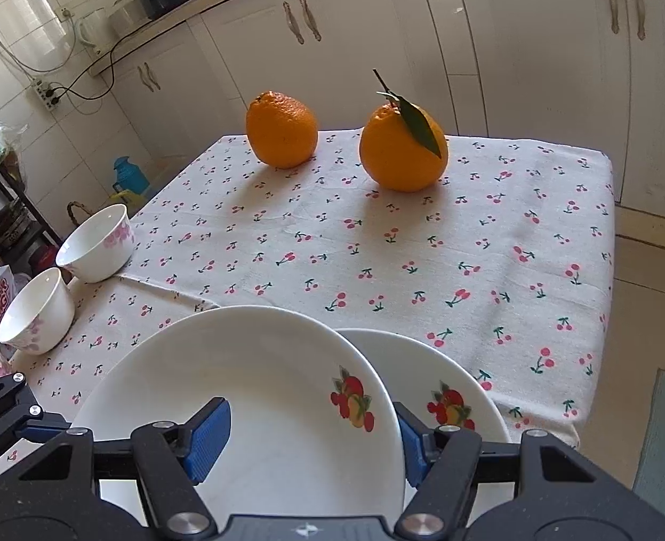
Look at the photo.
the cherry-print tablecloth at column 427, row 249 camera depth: 0.302 metres
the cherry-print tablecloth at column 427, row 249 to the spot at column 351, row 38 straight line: 0.897 metres
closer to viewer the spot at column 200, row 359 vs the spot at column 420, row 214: the spot at column 200, row 359
